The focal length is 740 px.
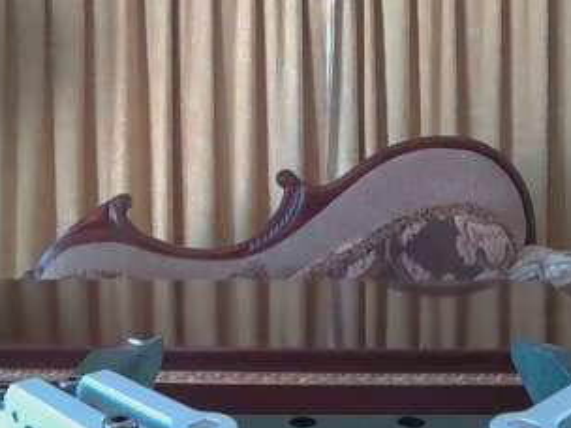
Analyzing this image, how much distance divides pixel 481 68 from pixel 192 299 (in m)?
2.14

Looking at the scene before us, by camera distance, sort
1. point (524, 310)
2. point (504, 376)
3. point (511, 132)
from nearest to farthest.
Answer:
point (504, 376)
point (524, 310)
point (511, 132)

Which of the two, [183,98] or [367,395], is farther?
[183,98]

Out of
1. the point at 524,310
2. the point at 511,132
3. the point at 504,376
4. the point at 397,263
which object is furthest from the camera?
the point at 511,132

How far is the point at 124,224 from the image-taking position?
2513 mm

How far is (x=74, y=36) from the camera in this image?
3.01 metres

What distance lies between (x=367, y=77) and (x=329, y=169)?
40.2 centimetres

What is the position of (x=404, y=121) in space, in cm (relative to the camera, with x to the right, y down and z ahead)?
(48.8, -38.1, 297.7)

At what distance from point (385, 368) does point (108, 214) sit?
1.81 m

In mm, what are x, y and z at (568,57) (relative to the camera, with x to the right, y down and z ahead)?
(1134, -631, 2888)

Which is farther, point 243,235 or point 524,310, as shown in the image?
point 243,235

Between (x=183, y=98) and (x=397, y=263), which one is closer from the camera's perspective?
(x=397, y=263)

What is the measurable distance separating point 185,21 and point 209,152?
0.55 metres

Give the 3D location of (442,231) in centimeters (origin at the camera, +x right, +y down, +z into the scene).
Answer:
(46.1, 5.1, 215.1)

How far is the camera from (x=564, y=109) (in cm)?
291.6

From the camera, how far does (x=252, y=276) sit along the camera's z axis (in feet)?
7.46

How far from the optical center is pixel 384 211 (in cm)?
235.9

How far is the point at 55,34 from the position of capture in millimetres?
3014

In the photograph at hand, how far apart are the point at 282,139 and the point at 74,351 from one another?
7.057 feet

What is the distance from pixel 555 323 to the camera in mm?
941

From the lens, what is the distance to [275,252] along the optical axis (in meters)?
2.45

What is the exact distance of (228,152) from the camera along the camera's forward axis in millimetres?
3007

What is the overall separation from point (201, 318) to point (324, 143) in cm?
201.7
